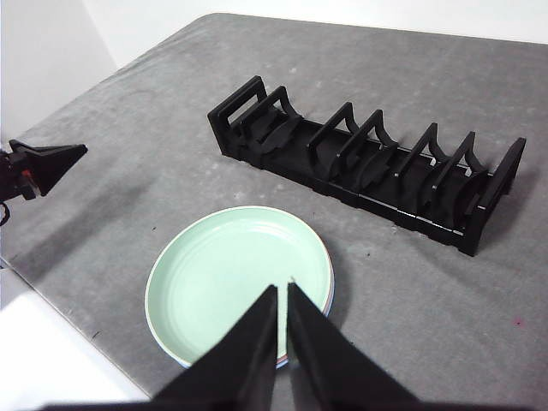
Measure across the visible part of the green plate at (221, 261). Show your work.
Real size ≈ 20.6 cm
Edge pixels: (146, 287), (333, 285)
Apparent size = √((333 - 146)² + (287 - 285)²) = 187 px
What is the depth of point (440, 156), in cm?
49.5
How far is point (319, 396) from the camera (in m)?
0.072
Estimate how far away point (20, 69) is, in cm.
137.0
